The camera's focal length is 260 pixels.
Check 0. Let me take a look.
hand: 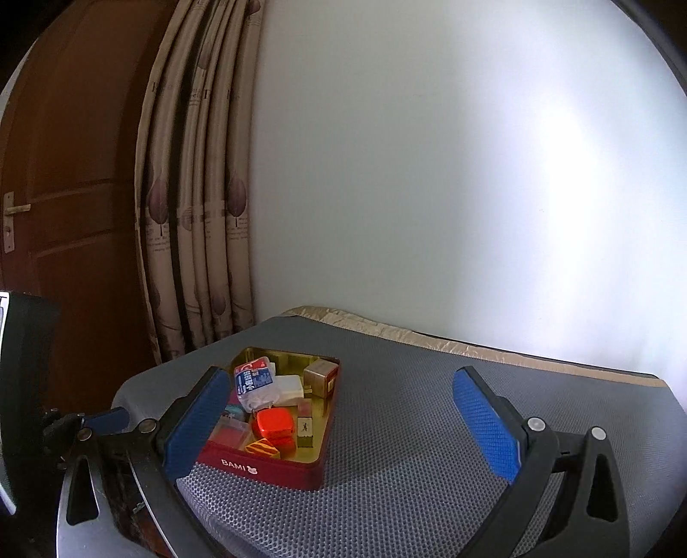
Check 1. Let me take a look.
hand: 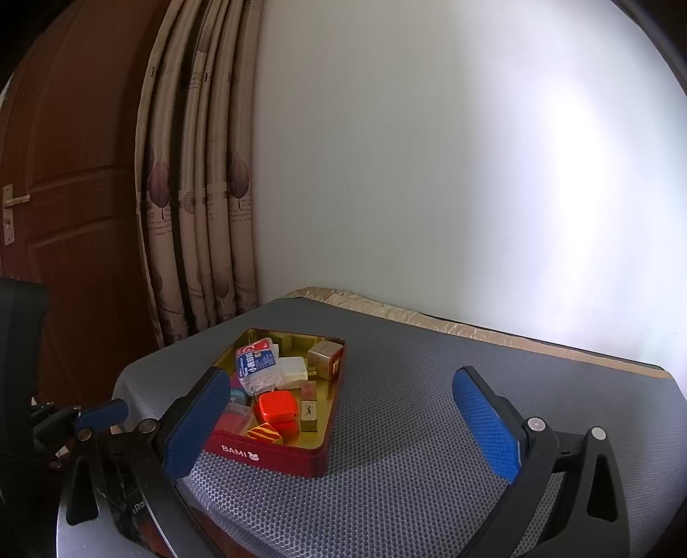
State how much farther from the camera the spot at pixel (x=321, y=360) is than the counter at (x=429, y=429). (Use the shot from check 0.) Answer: Around 8.2 cm
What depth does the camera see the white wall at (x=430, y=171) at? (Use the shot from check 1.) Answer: Around 55.6 cm
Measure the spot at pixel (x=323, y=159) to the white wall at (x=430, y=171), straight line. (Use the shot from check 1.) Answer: Around 30.2 cm
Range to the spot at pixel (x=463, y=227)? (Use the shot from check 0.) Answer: Around 56.5 cm
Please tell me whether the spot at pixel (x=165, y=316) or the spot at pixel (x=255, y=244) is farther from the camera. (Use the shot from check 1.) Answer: The spot at pixel (x=255, y=244)
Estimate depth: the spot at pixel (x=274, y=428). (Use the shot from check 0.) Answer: Around 29.0 cm
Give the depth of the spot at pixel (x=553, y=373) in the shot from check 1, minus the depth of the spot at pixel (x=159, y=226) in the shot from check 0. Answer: -25.3 cm
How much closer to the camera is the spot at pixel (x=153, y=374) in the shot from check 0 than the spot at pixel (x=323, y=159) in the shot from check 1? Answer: 29.0 cm
